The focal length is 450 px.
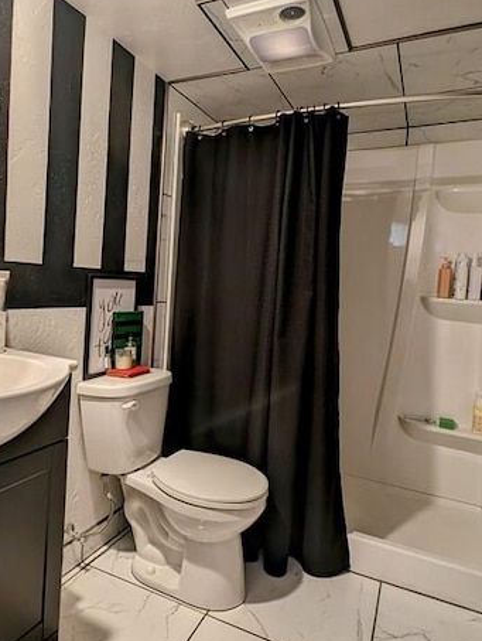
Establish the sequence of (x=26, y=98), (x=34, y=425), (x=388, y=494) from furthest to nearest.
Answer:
(x=388, y=494), (x=26, y=98), (x=34, y=425)

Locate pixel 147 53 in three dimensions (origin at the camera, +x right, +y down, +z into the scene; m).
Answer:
(-0.39, -1.10, 1.76)

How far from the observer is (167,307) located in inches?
85.1

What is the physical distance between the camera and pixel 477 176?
2403 mm

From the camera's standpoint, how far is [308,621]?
5.28 feet

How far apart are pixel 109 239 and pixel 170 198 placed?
0.47 metres

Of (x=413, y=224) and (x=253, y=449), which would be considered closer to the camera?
(x=253, y=449)

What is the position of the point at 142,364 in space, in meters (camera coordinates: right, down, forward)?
(-0.46, 0.19, 2.02)

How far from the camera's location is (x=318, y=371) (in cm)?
181

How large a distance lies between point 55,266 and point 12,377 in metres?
0.53

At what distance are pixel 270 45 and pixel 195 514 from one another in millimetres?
1648

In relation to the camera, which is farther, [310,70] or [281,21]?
[310,70]

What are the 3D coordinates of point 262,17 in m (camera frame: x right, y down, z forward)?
(0.06, -1.01, 1.45)

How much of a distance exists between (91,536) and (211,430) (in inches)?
25.0

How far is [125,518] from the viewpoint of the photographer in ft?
6.60

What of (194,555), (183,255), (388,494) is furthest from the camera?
(388,494)

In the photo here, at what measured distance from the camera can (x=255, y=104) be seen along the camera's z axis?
7.19ft

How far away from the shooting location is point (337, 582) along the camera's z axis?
6.05ft

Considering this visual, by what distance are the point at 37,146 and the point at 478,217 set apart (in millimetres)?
2174

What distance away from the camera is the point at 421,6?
1.43 meters

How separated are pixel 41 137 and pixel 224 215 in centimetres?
81

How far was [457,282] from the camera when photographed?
2457 millimetres

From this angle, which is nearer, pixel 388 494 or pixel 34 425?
pixel 34 425
